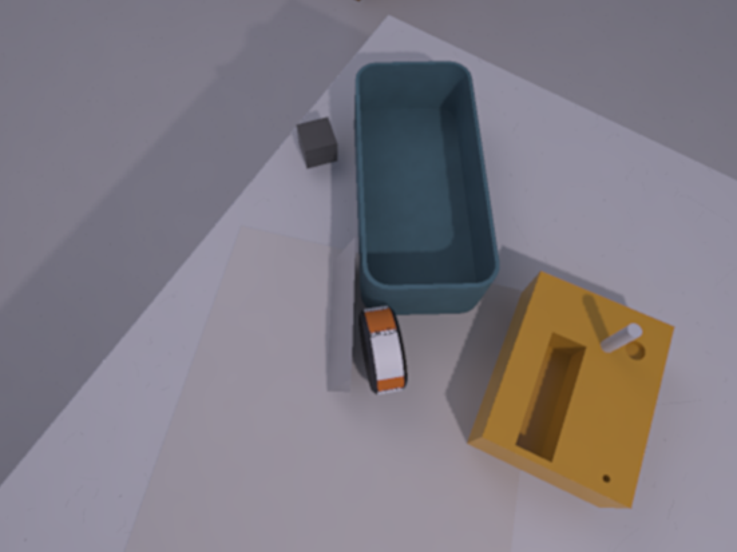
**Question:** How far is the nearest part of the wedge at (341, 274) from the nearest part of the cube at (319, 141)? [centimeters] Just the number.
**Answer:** 13.1

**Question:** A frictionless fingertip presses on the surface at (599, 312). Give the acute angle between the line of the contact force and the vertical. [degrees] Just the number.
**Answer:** 0

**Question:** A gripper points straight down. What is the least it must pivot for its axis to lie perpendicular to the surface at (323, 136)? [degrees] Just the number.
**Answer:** 0

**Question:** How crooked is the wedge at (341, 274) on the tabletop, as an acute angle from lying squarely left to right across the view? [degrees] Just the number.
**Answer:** 89

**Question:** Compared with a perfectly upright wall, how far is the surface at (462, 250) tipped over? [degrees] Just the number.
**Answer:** 90

